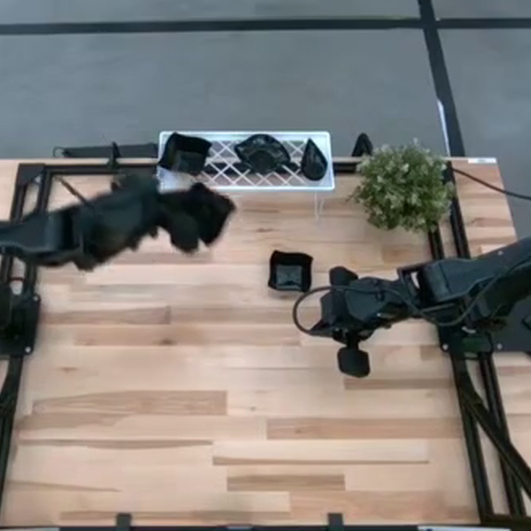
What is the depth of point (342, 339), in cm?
86.1
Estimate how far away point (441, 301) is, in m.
0.743
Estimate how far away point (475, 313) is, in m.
0.899
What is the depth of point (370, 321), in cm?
82.0
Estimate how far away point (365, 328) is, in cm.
83.8
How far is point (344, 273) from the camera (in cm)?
89.6
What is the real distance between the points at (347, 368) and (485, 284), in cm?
24.0
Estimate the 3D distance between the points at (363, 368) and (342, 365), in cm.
3.6
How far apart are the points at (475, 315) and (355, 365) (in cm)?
25.4
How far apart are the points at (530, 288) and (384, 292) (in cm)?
27.7
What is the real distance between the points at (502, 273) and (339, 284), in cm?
25.7
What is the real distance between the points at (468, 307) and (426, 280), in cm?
20.5
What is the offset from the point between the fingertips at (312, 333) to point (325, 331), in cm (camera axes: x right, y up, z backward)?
1.6, 1.0, 3.7
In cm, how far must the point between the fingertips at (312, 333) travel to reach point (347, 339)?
9.6
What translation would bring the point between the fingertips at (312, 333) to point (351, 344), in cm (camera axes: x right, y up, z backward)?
5.1, -0.4, 8.3
